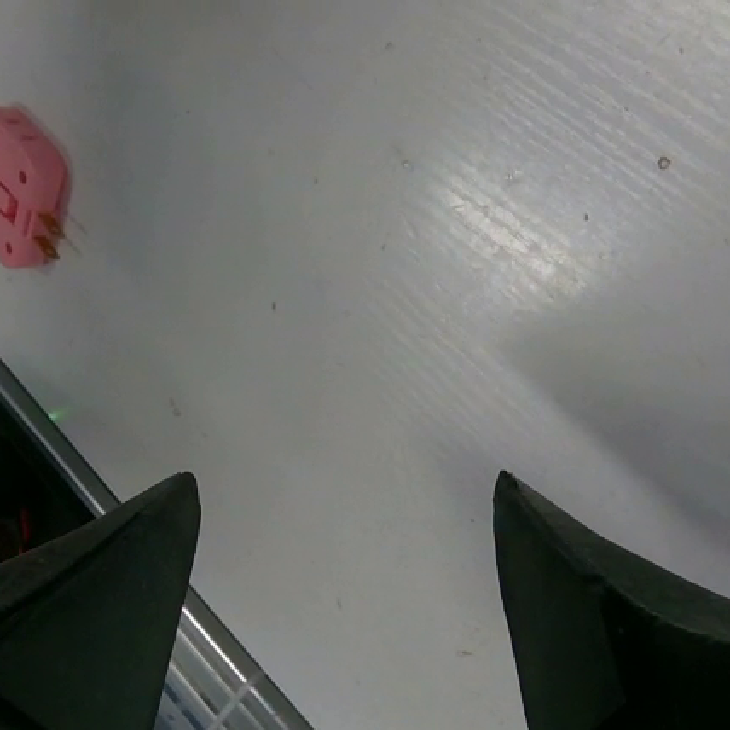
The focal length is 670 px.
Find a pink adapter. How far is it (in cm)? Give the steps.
Location: (14, 183)
Endpoints: (5, 266), (21, 110)
Size in pixels = sqrt((21 - 5)^2 + (266 - 110)^2) = 157 px
Physical size: about 7.3 cm
Depth = focal length * physical size / size in pixels = 670 * 7.3 / 157 = 31.2 cm
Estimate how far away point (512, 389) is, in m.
0.208
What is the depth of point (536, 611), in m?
0.107
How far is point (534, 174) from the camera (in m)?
0.185
